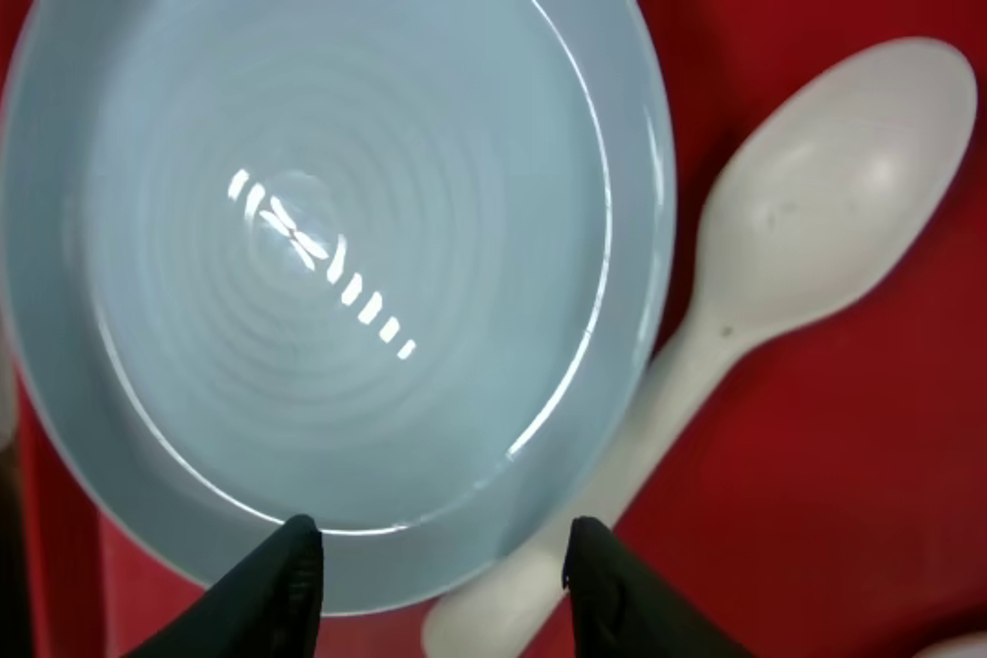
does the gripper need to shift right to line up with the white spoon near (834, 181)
Yes.
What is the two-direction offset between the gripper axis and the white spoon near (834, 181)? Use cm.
Right: 6.7cm; up: 5.2cm.
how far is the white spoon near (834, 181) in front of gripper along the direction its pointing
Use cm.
3.0cm.
